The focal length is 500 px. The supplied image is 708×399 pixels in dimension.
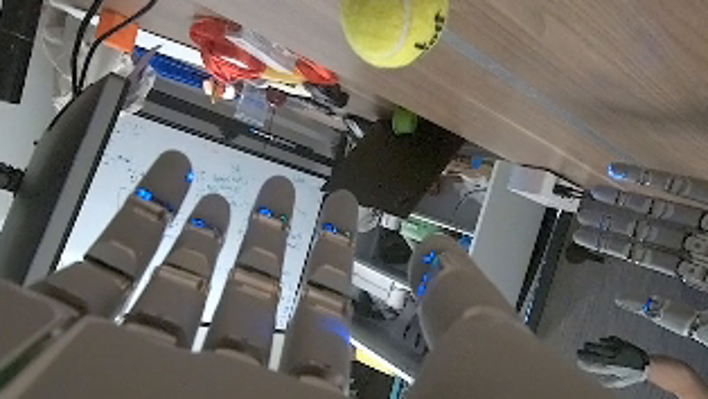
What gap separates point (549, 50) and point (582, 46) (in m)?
0.029

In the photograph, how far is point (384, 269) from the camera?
105.16 inches

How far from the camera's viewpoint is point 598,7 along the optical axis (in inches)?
12.30

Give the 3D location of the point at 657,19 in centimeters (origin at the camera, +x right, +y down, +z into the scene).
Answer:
(17.6, -9.6, 30.7)

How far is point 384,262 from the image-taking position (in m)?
2.779

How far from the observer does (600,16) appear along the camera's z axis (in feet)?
1.059

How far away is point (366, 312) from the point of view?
2.780m

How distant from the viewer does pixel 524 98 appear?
53.1 centimetres

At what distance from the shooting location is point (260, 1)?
480 mm

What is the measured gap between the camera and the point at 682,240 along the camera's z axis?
73.0 cm

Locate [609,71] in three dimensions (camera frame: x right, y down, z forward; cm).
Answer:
(19.5, -9.0, 40.1)

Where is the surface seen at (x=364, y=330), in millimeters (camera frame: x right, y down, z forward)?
(48, 658, 2665)

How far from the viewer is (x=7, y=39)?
1.614ft

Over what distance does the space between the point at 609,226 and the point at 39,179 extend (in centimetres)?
83.0
